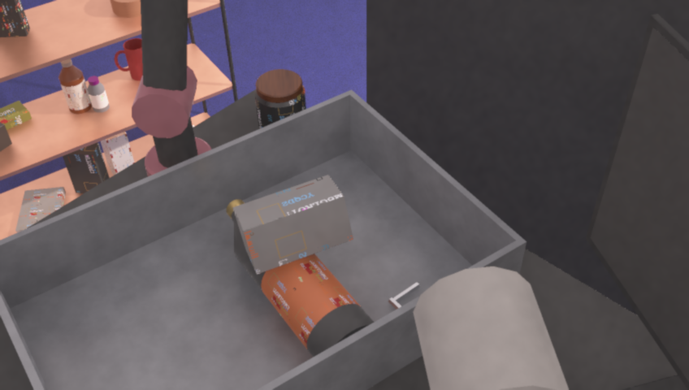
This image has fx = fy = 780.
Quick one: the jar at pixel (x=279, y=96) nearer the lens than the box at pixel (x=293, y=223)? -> Nope.
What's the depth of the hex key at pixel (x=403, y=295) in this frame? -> 109.6 centimetres.
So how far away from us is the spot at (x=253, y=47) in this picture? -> 312.6 centimetres.
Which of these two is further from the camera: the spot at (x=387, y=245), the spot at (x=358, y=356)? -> The spot at (x=387, y=245).
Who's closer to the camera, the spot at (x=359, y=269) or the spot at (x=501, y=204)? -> The spot at (x=359, y=269).
